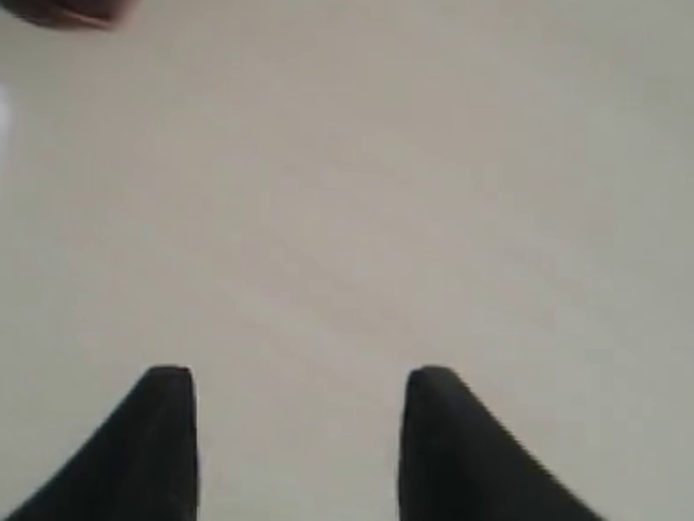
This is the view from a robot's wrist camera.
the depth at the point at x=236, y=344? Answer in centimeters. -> 33.0 centimeters
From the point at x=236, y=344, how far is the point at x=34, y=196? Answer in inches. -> 3.6 inches
